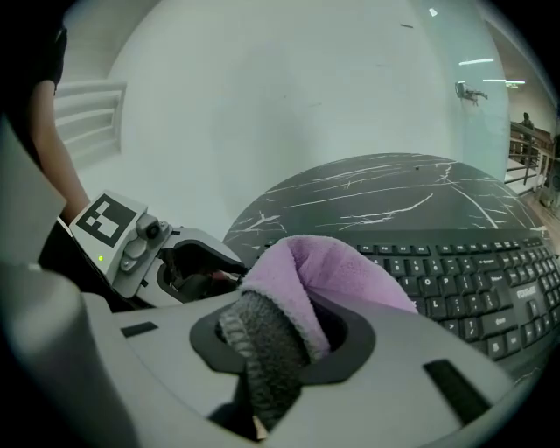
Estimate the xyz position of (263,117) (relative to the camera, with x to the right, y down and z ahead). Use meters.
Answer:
(-0.086, -0.493, 0.521)

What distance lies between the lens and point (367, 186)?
0.276 metres

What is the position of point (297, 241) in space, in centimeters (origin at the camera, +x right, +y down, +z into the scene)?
(1.4, 1.7, 11.5)

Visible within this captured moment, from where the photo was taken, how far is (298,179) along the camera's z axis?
0.496 meters

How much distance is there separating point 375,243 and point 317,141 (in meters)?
0.584

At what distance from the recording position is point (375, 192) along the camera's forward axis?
0.243 meters

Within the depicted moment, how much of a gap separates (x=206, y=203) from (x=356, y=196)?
2.832 feet

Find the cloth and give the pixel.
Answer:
(332, 269)

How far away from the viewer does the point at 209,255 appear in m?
0.159

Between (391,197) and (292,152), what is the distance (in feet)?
1.641

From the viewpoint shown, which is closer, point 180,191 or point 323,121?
point 323,121

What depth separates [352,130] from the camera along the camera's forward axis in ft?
1.590

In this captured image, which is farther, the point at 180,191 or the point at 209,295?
the point at 180,191

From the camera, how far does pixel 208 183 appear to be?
73.9cm

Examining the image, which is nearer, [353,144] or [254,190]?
[353,144]

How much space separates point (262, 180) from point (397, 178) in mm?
592

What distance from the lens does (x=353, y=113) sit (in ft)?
1.451

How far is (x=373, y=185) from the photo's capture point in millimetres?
270
